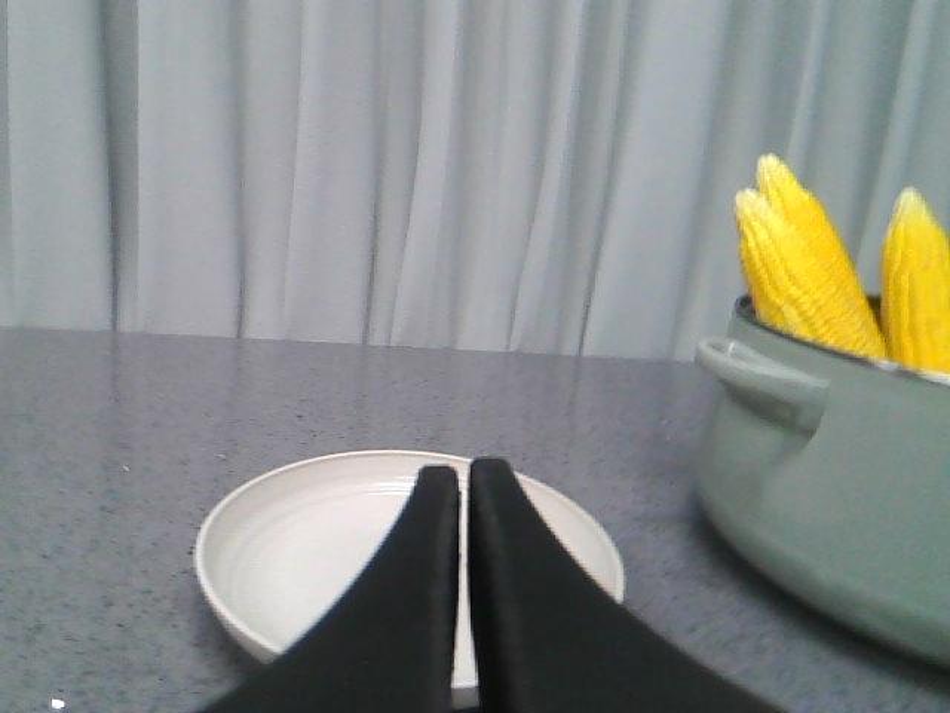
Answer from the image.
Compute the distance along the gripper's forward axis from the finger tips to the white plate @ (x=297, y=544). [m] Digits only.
0.202
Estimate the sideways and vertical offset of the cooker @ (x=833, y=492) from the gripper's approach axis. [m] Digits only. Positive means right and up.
[0.175, -0.125]
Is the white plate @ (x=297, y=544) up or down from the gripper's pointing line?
down
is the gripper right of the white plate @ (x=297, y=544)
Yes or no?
Yes
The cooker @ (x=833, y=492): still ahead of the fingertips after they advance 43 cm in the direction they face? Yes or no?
No
